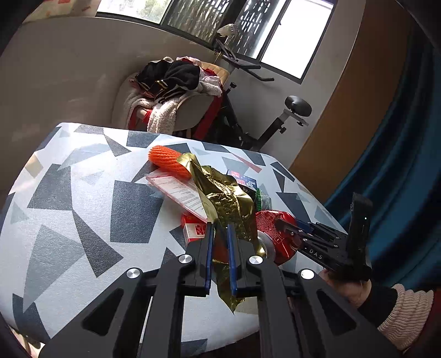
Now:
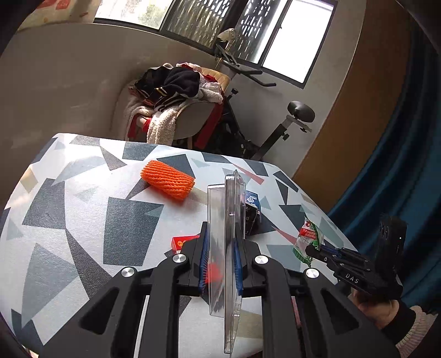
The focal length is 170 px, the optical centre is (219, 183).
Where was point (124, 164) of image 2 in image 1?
[128, 150]
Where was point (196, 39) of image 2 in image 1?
[196, 34]
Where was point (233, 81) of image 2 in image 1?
[232, 75]
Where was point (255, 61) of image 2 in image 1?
[254, 56]
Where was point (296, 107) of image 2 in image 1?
[293, 102]
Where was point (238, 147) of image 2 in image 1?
[236, 139]
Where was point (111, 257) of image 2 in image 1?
[118, 235]
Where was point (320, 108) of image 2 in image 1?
[317, 103]
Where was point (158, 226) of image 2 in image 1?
[163, 206]
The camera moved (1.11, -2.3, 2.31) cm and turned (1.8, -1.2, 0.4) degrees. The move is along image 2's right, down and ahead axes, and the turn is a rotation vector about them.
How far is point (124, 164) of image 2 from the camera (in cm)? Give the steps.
Match in image 1: (128, 150)
Lens distortion: too large to triangulate
Estimated depth ≈ 39.4 cm
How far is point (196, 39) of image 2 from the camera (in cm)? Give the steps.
Match in image 1: (196, 34)
Lens distortion: too large to triangulate
Estimated depth ≈ 117.2 cm
